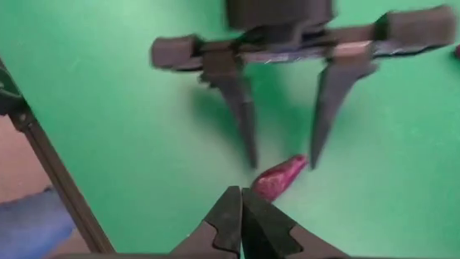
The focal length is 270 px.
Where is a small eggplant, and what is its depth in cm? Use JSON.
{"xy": [274, 181], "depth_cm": 21.9}
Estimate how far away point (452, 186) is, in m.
0.22
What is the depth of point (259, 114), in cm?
25.3
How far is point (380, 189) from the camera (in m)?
0.23
